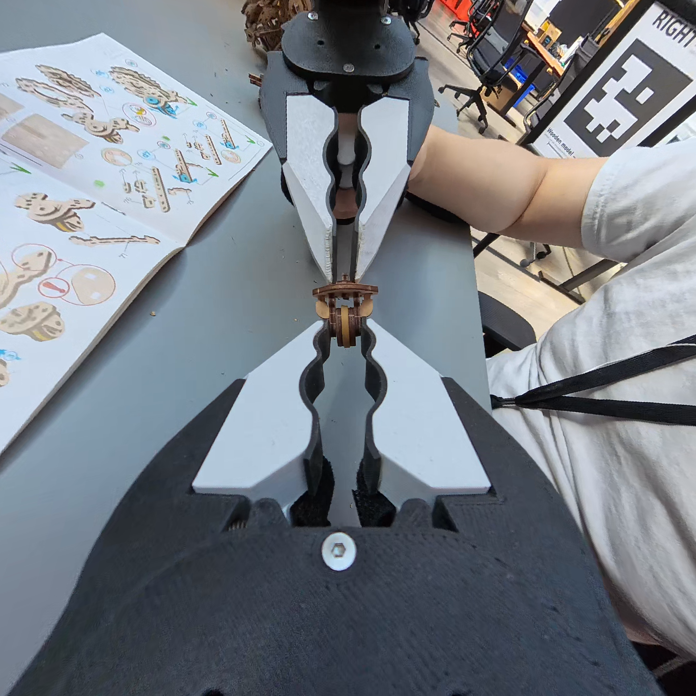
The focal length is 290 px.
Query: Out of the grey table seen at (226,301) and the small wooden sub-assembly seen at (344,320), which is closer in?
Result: The small wooden sub-assembly is closer.
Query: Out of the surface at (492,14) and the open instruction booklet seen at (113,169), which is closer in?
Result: The open instruction booklet seen at (113,169) is closer.
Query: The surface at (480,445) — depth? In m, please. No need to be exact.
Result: It's roughly 0.07 meters from the lens.
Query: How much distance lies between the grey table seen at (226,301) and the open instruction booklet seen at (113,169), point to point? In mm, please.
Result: The distance is about 102 millimeters.
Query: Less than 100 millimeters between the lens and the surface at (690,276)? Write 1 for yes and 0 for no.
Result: 0
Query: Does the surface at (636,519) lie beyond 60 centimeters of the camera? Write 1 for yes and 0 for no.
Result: 0
